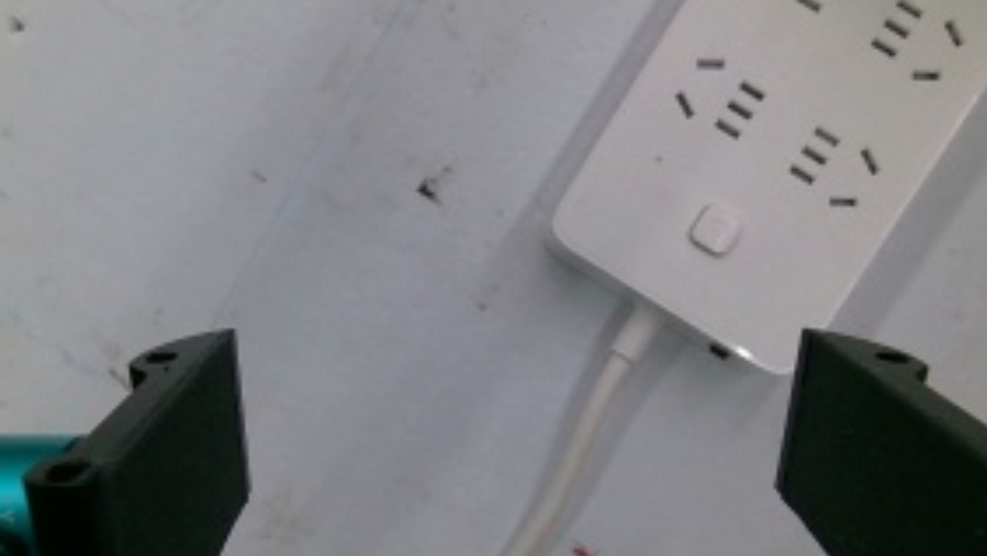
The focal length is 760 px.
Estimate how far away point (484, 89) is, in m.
0.252
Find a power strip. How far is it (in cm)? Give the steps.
Position in the image: (827, 57)
Endpoints: (681, 12), (926, 174)
Span in pixels = sqrt((926 - 681)^2 + (174 - 12)^2) = 294 px
Actual span ≈ 8.4 cm
Distance = focal length * actual span / span in pixels = 760 * 8.4 / 294 = 21.7 cm
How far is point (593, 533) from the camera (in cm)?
25.6
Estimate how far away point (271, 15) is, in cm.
25.7
